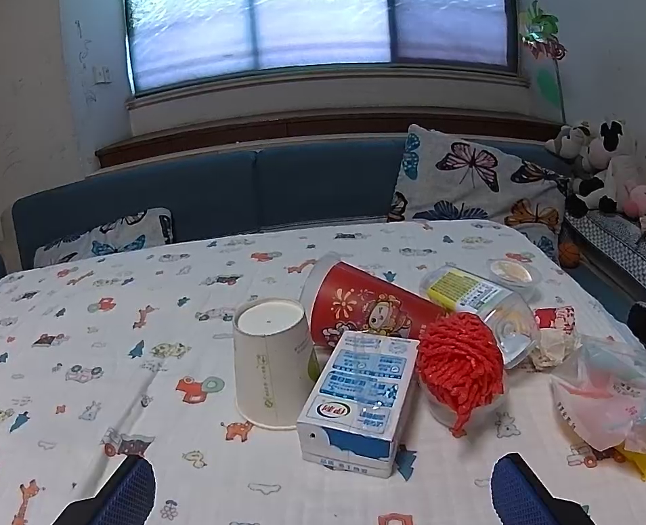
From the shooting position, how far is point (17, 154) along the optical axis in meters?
1.410

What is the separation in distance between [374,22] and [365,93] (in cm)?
41.0

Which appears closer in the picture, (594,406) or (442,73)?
(594,406)

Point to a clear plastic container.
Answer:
(497,314)

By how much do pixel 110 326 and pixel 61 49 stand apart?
148.5cm

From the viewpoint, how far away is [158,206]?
1394mm

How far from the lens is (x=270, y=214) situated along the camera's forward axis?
140.3 centimetres

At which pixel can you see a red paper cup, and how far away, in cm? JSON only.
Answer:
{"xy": [368, 311], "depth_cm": 33.4}

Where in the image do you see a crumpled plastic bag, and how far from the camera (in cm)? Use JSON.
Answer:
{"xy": [626, 402], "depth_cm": 21.7}

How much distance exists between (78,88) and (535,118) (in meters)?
2.024

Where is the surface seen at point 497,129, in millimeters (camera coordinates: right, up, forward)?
(721, 588, 1594)

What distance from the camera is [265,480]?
9.89 inches

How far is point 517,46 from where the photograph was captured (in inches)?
74.03

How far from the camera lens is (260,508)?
229 millimetres

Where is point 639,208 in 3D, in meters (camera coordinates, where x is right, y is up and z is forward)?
(0.971, 0.219, 1.018)

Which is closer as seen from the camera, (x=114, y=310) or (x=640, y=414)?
(x=640, y=414)

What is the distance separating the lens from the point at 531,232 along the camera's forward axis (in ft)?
3.930

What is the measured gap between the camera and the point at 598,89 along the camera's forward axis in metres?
1.266

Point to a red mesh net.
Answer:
[460,368]

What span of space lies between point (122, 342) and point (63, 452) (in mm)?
165

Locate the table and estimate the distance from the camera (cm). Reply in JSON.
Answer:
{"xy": [50, 301], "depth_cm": 54.1}

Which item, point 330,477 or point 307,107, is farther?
point 307,107

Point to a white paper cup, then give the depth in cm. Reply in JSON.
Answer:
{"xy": [270, 362], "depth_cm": 27.6}
